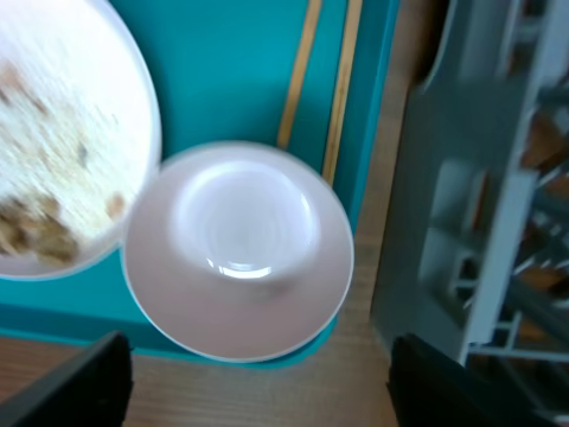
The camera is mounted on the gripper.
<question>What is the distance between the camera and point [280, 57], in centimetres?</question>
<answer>That's 21.5 cm.</answer>
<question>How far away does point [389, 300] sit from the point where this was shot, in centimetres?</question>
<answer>23.0 cm.</answer>
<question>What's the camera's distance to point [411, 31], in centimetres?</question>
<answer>21.6 cm or so.</answer>
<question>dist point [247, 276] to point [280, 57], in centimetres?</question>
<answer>They're about 13.3 cm apart.</answer>
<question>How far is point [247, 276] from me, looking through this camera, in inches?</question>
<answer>Looks like 9.6 in.</answer>
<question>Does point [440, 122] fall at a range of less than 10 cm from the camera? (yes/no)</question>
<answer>No</answer>
